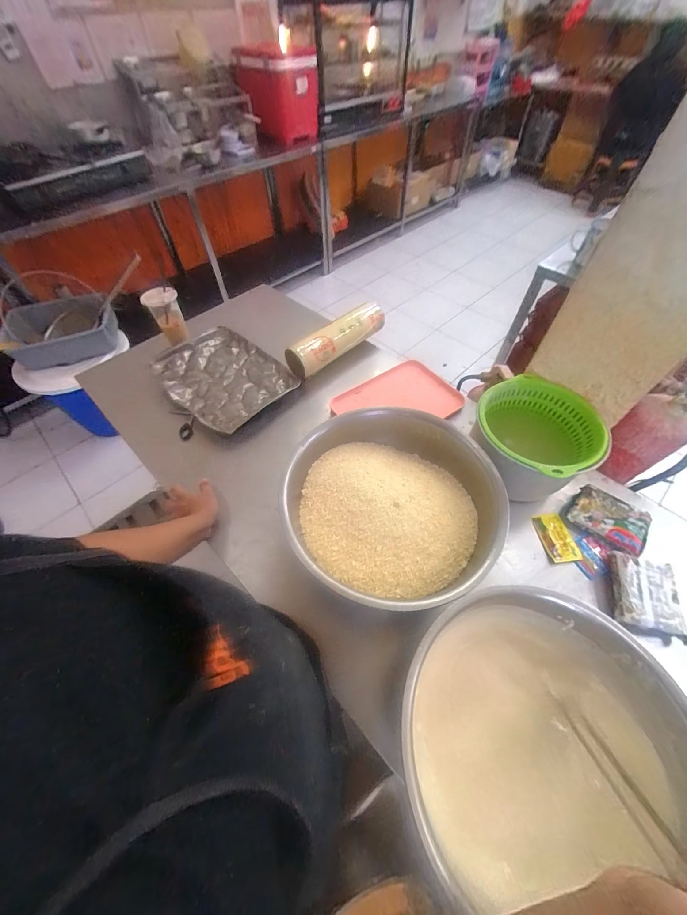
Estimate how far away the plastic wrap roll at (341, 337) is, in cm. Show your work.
Endpoints: (290, 369), (381, 308)
Actual size ≈ 31.5 cm
Size in pixels = sqrt((381 - 290)^2 + (369 - 308)^2) = 110 px
Focal length ≈ 320 px
Depth = focal length * actual size / size in pixels = 320 * 31.5 / 110 = 91.6 cm
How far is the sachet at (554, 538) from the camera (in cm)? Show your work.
Endpoints: (544, 514), (568, 563)
Actual size ≈ 10.8 cm
Size in pixels = sqrt((568 - 544)^2 + (563 - 514)^2) = 55 px
Depth = focal length * actual size / size in pixels = 320 * 10.8 / 55 = 62.8 cm
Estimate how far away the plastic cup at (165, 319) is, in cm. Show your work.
Endpoints: (150, 289), (186, 340)
Actual size ≈ 18.3 cm
Size in pixels = sqrt((186 - 150)^2 + (340 - 289)^2) = 62 px
Depth = focal length * actual size / size in pixels = 320 * 18.3 / 62 = 94.5 cm
